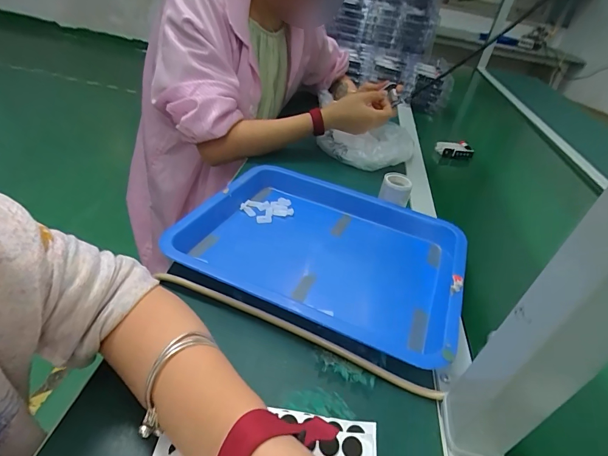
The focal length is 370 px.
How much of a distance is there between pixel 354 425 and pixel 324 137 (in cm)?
56.0

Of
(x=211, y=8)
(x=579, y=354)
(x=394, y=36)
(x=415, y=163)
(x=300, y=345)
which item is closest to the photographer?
(x=579, y=354)

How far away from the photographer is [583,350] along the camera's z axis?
0.212 meters

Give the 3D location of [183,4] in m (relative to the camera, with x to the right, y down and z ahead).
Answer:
(-0.198, -0.368, 0.606)

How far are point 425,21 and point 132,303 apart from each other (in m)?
1.259

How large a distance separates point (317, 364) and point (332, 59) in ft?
2.755

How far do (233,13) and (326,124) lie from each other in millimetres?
257

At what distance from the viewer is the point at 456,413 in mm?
320

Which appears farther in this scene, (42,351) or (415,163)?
(415,163)

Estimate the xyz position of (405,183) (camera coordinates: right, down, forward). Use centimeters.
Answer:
(15.0, -6.6, 54.7)

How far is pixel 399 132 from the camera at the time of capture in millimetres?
808

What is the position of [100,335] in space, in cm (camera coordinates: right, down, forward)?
(-14.6, 7.7, 26.3)

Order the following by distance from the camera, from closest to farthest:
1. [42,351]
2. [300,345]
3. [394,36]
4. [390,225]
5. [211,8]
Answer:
[42,351] < [300,345] < [390,225] < [211,8] < [394,36]

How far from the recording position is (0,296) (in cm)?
21.9

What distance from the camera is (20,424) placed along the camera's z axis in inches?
10.04

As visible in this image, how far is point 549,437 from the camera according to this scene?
66.7 cm

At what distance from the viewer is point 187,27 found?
2.007 ft

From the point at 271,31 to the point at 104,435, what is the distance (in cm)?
70.4

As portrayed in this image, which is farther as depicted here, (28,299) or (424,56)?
(424,56)

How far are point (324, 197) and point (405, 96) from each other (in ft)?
2.349

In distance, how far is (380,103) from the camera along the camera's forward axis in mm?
702

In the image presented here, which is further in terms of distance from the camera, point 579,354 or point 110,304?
point 110,304

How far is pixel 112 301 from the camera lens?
273 millimetres
